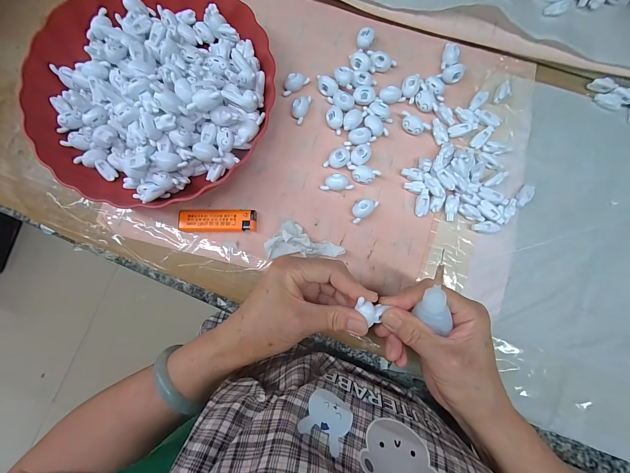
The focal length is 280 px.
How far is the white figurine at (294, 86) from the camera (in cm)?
31.9
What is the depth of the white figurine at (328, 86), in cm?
31.6
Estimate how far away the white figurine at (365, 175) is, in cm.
30.5
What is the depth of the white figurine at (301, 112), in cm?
31.4
